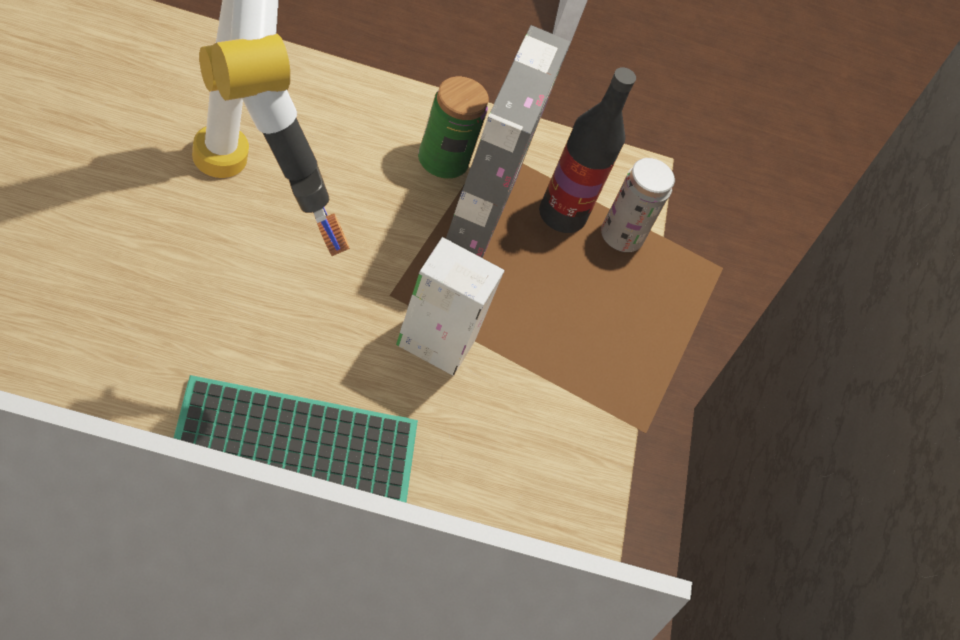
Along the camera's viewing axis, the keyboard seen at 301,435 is 1.70 m out.
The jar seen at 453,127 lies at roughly 1.91 m from the camera.
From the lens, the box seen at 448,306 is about 1.71 m away.
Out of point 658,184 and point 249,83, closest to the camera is point 249,83.
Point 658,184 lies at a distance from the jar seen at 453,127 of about 0.30 m.
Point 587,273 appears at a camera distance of 1.98 m.
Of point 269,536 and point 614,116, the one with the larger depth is point 614,116.
